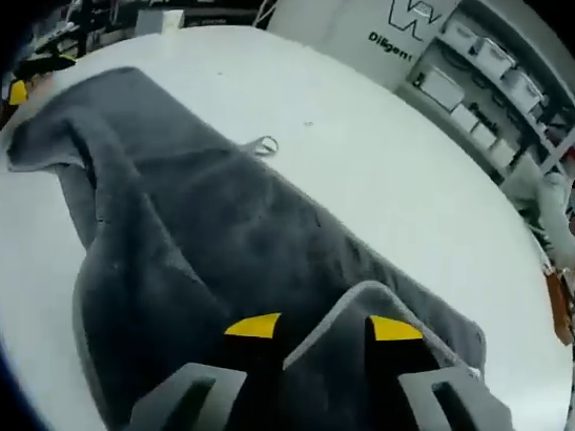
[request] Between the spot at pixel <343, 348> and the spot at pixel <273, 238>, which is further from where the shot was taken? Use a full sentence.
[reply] Comparing the spot at pixel <343, 348> and the spot at pixel <273, 238>, the more distant object is the spot at pixel <273, 238>.
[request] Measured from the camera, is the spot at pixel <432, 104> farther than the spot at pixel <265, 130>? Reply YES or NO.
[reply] YES
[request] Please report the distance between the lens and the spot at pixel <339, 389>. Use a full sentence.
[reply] Looking through the camera, the spot at pixel <339, 389> is about 110 millimeters away.
